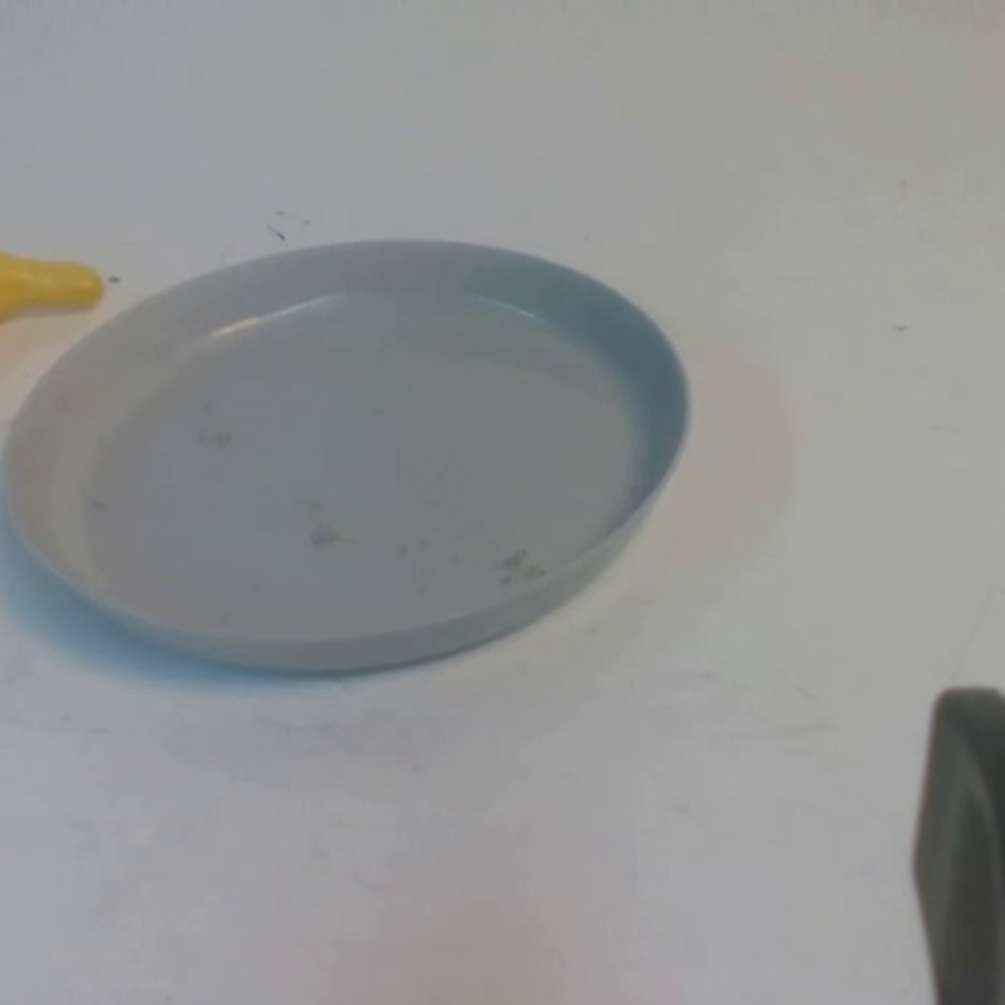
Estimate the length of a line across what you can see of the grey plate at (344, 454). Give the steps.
Real span ≈ 17.9 cm
Opposite edges: (7, 456), (675, 456)
Span in the image = 675 - 7 = 668 px
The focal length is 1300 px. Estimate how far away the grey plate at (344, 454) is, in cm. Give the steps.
Depth = focal length * real span / span in the image = 1300 * 17.9 / 668 = 34.8 cm
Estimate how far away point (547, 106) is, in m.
0.538
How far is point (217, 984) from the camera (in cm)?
24.8
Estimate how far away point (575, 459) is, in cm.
35.8
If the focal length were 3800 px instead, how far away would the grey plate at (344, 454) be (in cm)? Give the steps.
Depth = focal length * real span / span in the image = 3800 * 17.9 / 668 = 101.8 cm
